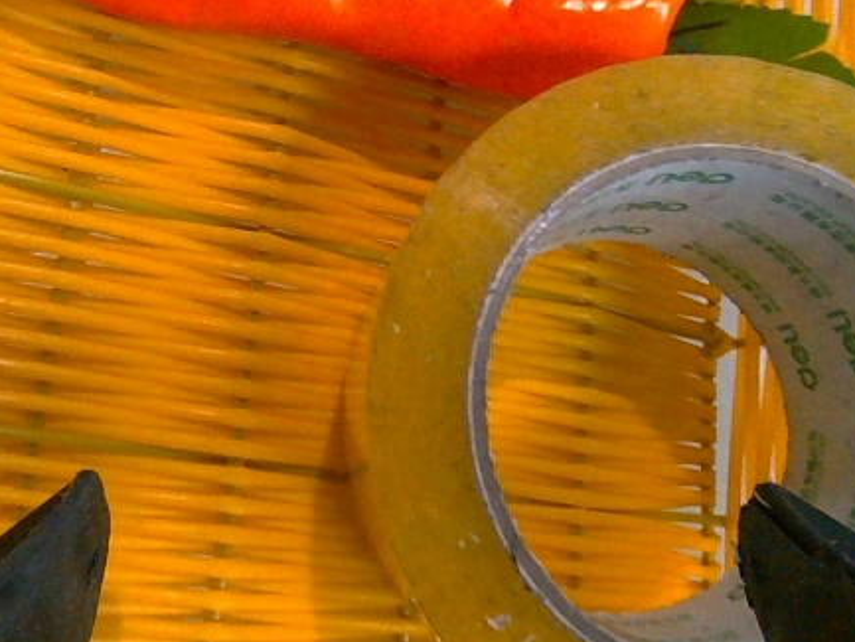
1. Is the gripper pointing at the yellow tray-basket at <36, 240> tightly enough, meaning within 0.045 m?
[A] No
[B] Yes
[A]
2. Is the gripper pointing at the tape at <769, 176> tightly enough, meaning within 0.05 m?
[A] Yes
[B] No
[B]
3. Along the direction of approach, how far does the tape at <769, 176> lie ahead of the tips?
[A] 0.020 m
[B] 0.042 m
[B]
4. The yellow tray-basket at <36, 240>: still ahead of the fingertips after they advance 0.1 m in the direction they face?
[A] No
[B] Yes
[A]
